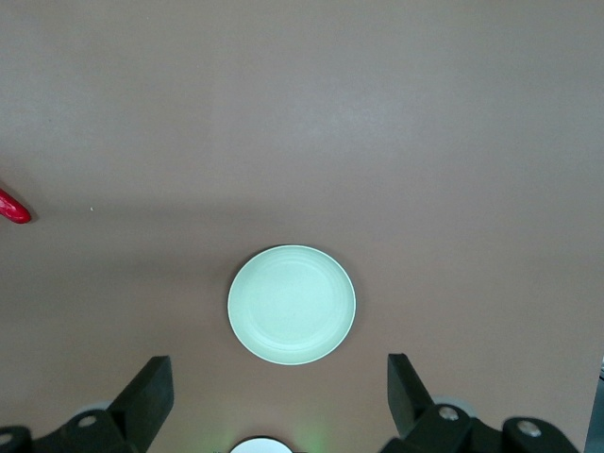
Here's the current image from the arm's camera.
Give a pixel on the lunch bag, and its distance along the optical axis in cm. I don't see any lunch bag in this image.
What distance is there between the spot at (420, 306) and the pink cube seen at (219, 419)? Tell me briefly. I can't spot any pink cube.
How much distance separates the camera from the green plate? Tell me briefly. The distance from the camera to the green plate is 65.8 cm.
